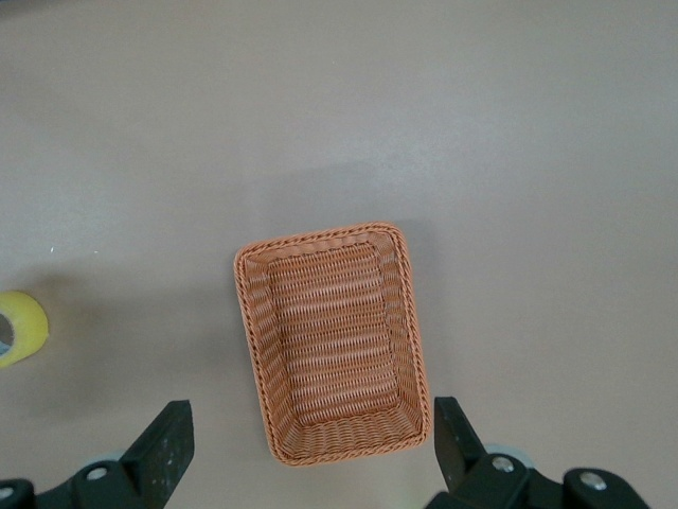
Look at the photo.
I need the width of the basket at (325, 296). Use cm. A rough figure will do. 24
